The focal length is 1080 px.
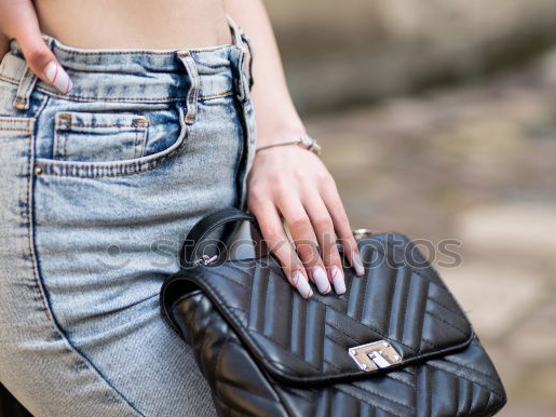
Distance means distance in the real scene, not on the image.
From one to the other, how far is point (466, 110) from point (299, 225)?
16.4 feet

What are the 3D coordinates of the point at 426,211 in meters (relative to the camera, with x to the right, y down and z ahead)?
(0.61, 0.01, 4.43)

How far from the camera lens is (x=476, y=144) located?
5.44 m

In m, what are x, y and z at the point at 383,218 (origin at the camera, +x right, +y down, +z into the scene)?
(0.42, 0.04, 4.33)

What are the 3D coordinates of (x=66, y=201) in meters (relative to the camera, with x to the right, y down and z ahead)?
(-0.22, -0.01, 1.10)

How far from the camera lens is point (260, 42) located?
144 centimetres

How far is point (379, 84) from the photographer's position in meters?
6.26

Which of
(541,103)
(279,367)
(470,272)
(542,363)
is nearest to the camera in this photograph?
(279,367)

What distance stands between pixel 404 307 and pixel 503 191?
3566mm

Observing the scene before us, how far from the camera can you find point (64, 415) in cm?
116

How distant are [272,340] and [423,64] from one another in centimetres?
551

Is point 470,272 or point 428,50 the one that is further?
point 428,50

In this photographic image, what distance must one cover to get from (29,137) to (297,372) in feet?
1.18

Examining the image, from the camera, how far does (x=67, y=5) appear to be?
1.16 metres

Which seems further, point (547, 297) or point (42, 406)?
point (547, 297)

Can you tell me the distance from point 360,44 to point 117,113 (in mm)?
5132

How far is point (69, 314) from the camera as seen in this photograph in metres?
1.12

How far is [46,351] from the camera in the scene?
3.70ft

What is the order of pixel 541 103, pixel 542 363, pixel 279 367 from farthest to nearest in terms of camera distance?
1. pixel 541 103
2. pixel 542 363
3. pixel 279 367

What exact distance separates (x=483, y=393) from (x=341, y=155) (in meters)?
4.12

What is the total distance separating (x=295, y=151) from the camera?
134cm

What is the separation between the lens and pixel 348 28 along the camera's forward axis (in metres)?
6.07

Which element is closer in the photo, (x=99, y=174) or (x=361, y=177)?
(x=99, y=174)
